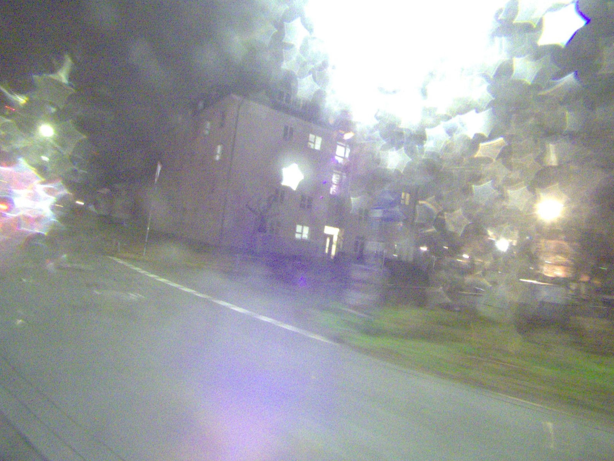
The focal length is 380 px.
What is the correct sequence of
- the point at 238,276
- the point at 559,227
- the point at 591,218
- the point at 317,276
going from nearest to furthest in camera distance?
the point at 238,276, the point at 317,276, the point at 591,218, the point at 559,227

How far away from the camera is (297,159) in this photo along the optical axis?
3390cm

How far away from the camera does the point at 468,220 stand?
74.5m

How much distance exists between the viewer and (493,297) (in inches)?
437

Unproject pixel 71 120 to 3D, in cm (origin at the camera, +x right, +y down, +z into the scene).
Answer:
(-2220, -991, 3582)

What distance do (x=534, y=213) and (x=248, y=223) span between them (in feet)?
83.3

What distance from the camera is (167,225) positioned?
142 feet

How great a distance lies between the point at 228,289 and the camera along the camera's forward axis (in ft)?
33.1

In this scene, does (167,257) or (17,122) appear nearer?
(167,257)

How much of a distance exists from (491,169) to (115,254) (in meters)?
13.0

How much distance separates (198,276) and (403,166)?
7.50 meters

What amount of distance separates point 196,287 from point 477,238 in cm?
6785

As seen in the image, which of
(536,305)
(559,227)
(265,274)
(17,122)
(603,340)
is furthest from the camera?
(559,227)

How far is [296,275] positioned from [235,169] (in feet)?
53.3

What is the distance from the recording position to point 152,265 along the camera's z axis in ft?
43.3

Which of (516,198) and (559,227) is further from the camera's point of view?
(559,227)

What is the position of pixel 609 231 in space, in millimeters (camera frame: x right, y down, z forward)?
(51285, 155, 64530)

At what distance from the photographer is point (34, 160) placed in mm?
32277

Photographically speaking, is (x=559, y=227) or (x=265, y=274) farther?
(x=559, y=227)

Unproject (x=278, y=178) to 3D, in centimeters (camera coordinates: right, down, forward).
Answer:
(-249, -435, 3303)

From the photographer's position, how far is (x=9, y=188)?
31.2 meters

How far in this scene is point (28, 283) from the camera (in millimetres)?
7099

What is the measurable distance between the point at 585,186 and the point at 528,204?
1234mm
